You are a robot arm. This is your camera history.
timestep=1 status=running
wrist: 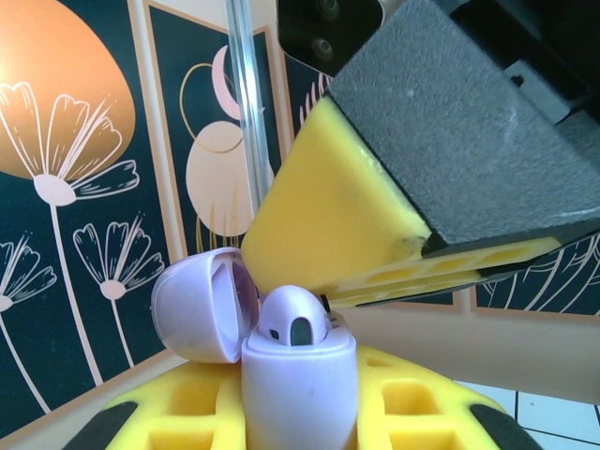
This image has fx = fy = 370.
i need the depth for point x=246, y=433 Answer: 60 mm.
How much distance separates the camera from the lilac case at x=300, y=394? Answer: Roughly 57 mm from the viewpoint.
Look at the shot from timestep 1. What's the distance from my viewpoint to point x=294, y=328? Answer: It's about 63 mm away.
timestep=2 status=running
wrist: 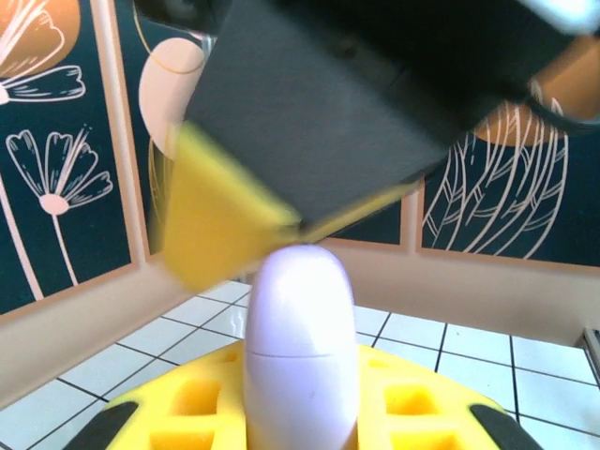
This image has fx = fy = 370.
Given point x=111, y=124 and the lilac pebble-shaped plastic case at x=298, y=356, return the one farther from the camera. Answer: That would be point x=111, y=124.
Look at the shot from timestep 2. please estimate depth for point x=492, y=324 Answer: 690 mm or so.
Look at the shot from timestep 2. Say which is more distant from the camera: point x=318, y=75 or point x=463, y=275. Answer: Point x=463, y=275 sits farther back.
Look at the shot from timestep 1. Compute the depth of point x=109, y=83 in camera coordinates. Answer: I'd estimate 589 mm.
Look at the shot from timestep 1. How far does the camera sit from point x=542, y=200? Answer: About 60 mm from the camera.
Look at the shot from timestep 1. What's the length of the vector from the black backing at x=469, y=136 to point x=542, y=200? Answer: Looks like 16 mm.
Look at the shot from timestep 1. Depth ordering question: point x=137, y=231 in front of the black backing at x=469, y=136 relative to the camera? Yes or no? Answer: no
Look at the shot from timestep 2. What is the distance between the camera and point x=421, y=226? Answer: Close to 716 mm.
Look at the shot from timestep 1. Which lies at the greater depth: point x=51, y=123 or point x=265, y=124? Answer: I'd go with point x=265, y=124.
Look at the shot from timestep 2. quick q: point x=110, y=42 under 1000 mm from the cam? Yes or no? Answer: yes
